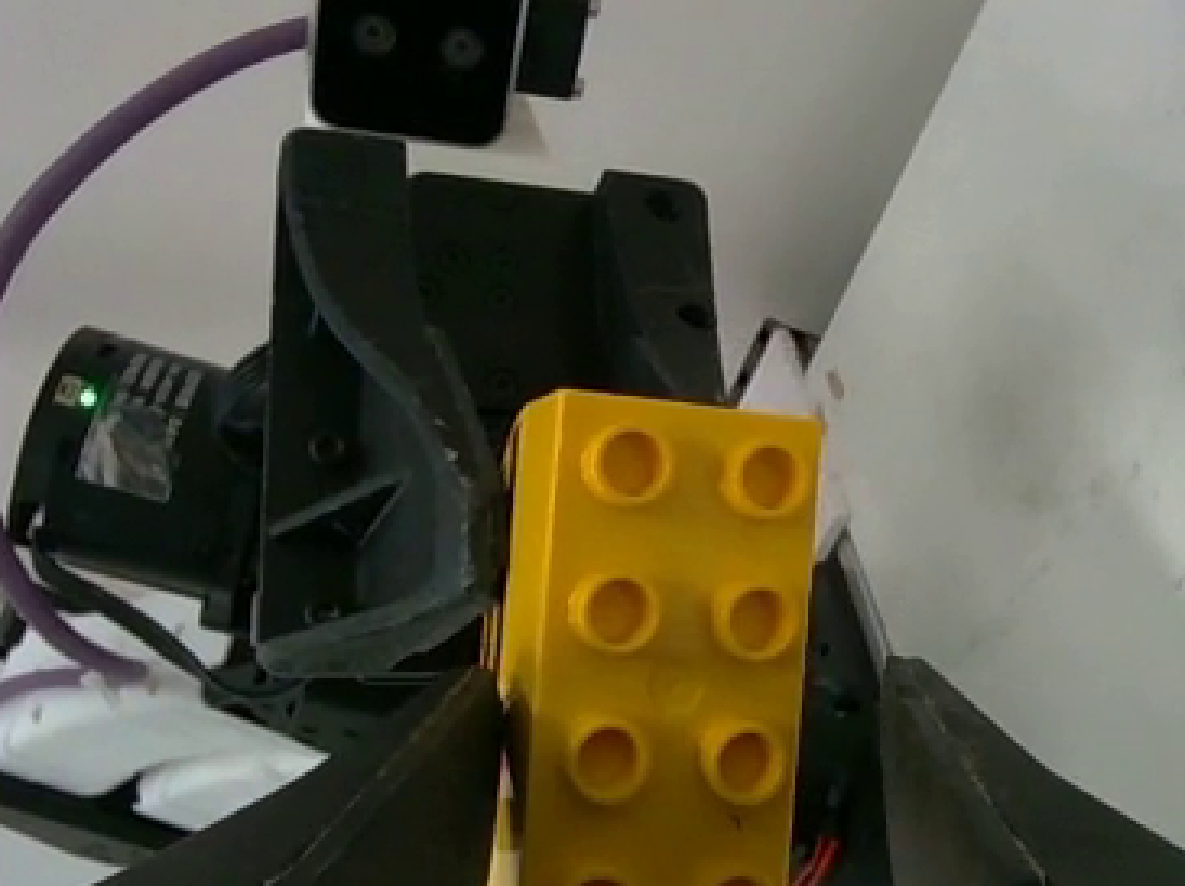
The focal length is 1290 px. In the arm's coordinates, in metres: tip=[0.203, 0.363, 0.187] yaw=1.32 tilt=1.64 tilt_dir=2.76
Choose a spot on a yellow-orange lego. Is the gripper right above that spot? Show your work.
Yellow-orange lego: pixel (654, 611)
Spot straight below the gripper: (691, 687)
Offset right in the image: about 0.009 m (measured parallel to the ground, though from here the point appears left of the landing spot)
Offset up in the image: about 0.000 m
Image right, in the arm's axes = (cos(yaw), sin(yaw)) = (cos(1.32), sin(1.32)) = (0.248, 0.969)
Image up, in the arm's axes = (-sin(yaw), cos(yaw)) = (-0.969, 0.248)
Move = offset right * image right + offset up * image up = 0.009 * (0.248, 0.969) + 0.000 * (-0.969, 0.248) = (0.002, 0.009) m
New position = tip + move = (0.203, 0.363) + (0.002, 0.009) = (0.205, 0.372) m
Length of the move = sqrt(0.002^2 + 0.009^2) = 0.009 m
Lined up (within 0.02 m)? 0.009 < 0.02, so yes
